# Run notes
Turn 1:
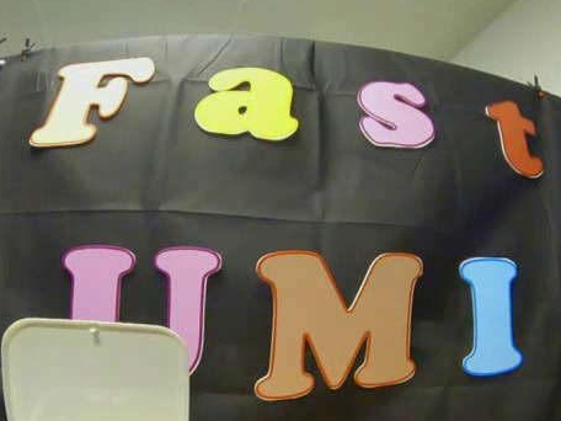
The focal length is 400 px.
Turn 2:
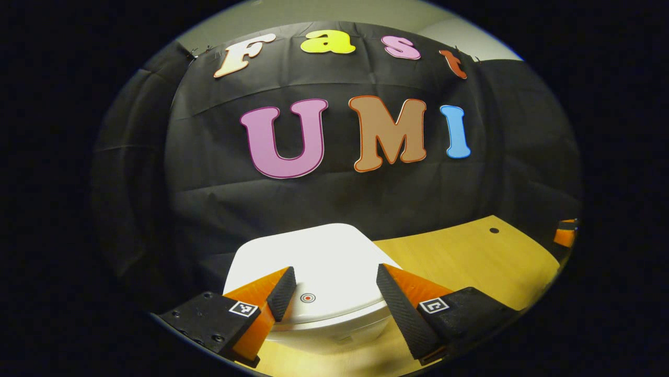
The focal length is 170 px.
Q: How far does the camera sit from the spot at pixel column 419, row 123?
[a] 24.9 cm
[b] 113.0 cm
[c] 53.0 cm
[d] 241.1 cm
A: c
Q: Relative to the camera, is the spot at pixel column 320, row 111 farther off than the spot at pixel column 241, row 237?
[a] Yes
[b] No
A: b
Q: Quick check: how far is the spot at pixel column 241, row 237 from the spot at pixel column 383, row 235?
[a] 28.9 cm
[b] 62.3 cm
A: b
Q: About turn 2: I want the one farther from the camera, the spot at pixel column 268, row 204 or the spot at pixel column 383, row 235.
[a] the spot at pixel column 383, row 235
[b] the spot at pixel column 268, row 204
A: a
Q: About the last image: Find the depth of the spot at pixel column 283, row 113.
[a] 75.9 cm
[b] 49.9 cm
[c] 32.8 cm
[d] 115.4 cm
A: b
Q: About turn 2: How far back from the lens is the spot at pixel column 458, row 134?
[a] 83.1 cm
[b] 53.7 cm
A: b
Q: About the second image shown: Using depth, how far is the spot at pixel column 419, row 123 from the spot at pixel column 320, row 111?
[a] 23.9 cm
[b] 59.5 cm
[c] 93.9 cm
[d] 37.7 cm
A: d
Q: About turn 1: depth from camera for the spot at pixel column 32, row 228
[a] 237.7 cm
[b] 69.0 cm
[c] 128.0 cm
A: b
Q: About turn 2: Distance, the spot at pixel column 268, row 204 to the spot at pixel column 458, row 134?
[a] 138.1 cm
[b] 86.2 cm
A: b
